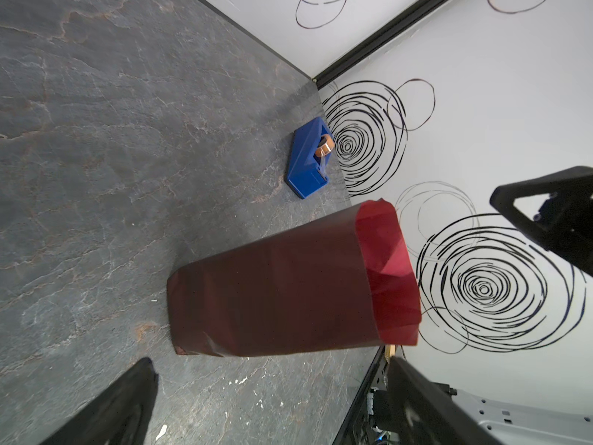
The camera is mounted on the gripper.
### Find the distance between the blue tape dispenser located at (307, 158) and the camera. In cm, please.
47.3 cm

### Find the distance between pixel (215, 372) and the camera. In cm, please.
26.1 cm

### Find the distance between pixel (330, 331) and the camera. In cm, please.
15.6 cm

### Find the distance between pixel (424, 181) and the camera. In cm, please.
71.3 cm

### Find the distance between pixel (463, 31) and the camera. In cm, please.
64.8 cm

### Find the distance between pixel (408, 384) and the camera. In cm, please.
8.4 cm

